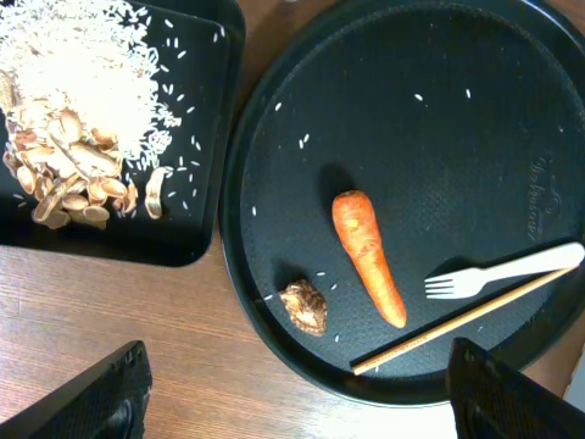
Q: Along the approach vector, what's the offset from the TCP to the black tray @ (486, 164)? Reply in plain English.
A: 10.3 inches more.
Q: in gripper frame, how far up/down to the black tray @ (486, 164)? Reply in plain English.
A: For the arm to point straight at the black tray @ (486, 164), its up/down shift in the gripper's frame is 1.4 inches down.
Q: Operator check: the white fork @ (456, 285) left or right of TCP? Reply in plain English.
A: From what I can see, right.
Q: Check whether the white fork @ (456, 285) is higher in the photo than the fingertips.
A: Yes.
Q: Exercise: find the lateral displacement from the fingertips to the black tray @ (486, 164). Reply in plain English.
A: 6.4 inches right, approximately.
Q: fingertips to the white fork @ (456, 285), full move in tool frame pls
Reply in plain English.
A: Move 5.4 inches right, 5.3 inches down and 8.7 inches forward.
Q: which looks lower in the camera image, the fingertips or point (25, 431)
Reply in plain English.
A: Point (25, 431) is lower in the camera image.
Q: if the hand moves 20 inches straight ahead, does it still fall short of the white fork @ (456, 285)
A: no
